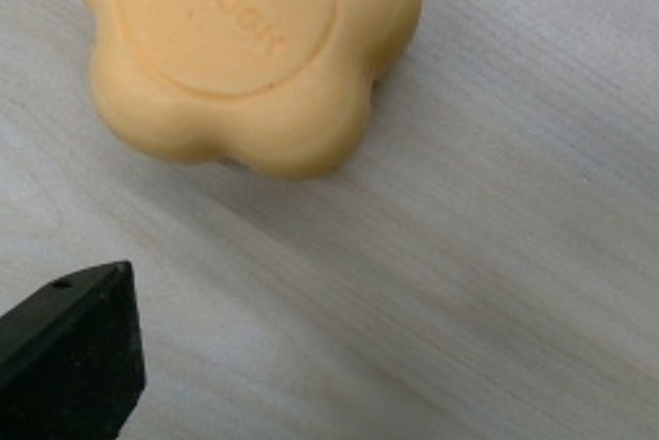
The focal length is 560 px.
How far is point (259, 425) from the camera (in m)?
0.139
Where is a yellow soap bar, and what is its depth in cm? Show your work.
Position in the image: (257, 24)
Opposite edges: (94, 55), (399, 55)
Size in pixels = 399 - 94 = 305 px
Real size ≈ 5.4 cm
Distance = focal length · real size / size in pixels = 560 · 5.4 / 305 = 9.9 cm
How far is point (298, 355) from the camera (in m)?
0.137
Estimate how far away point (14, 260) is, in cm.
13.4
